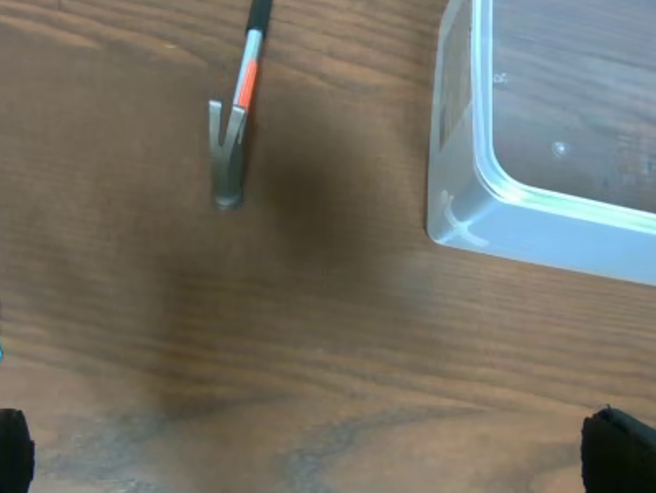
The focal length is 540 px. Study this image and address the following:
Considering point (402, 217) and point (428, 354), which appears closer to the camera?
point (428, 354)

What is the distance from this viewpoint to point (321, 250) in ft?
0.955

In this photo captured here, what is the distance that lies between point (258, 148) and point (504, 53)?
18.0 cm

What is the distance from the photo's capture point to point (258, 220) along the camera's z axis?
0.952 ft

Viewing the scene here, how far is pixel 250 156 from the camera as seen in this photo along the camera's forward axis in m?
0.301

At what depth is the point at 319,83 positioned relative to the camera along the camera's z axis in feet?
1.063

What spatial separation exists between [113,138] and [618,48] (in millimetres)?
341

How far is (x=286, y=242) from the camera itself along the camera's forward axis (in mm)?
289

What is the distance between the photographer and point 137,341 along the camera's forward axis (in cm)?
26.0

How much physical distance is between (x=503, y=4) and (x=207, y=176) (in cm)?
23.9

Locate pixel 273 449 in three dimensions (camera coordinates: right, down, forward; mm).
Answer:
(-26, 96, 256)

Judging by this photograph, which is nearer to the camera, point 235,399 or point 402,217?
point 235,399

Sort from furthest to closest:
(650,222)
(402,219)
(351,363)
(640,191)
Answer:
(640,191)
(402,219)
(351,363)
(650,222)

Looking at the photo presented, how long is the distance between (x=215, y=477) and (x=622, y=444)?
8.07 inches

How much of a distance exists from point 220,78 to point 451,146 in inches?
5.58

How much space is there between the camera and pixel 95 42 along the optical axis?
0.307 meters

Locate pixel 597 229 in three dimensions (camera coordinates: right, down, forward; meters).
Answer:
(0.113, -0.007, 0.225)

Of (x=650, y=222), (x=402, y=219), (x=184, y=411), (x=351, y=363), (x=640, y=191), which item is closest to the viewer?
(x=650, y=222)

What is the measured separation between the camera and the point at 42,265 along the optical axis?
0.865 ft

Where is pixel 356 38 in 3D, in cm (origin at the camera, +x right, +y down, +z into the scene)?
(1.8, -13.2, 33.9)

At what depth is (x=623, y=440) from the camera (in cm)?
8.5

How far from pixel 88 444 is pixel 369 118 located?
0.228 metres
